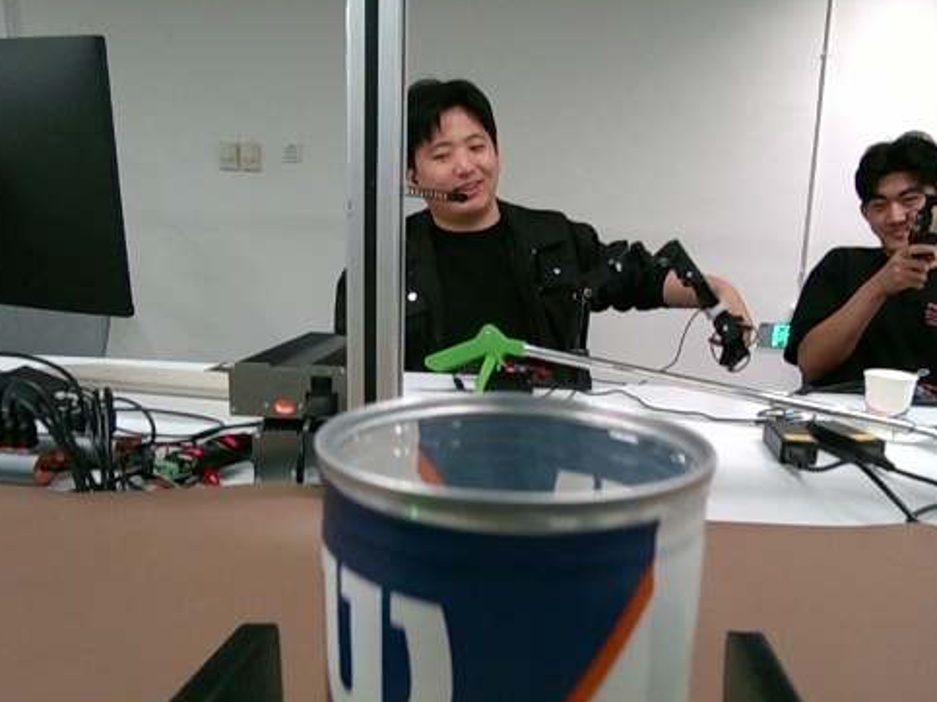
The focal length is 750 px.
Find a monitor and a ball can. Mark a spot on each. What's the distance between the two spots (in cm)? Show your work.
Monitor: pixel (26, 179), depth ≈ 89.1 cm
Ball can: pixel (507, 652), depth ≈ 11.8 cm
Difference across the image ≈ 68.6 cm
Depth difference = 89.1 − 11.8 = 77.3 cm
Distance = √(difference across the image² + depth difference²) = √(68.6² + 77.3²) = 103.4 cm
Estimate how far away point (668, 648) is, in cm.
13.2
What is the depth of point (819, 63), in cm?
331.4
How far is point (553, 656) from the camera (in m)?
0.12
